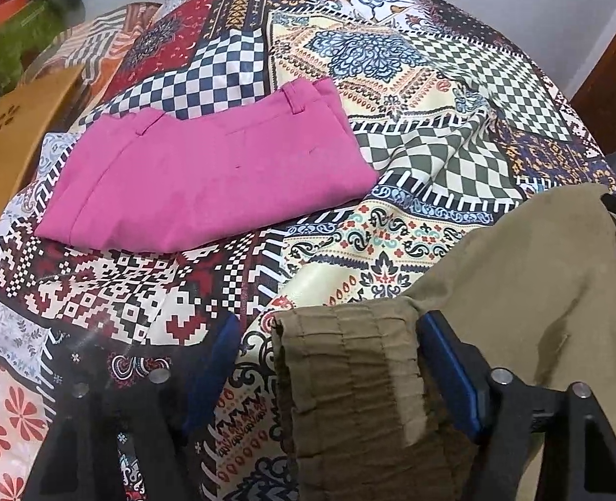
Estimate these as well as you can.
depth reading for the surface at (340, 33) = 10.3 inches.
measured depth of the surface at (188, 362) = 3.2 inches.
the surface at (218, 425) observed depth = 4.0 inches.
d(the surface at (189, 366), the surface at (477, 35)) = 22.7 inches.
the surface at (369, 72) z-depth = 9.8 inches.
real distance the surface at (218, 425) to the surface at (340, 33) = 13.8 inches.
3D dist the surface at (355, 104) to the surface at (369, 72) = 1.8 inches.
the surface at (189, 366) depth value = 3.1 inches.
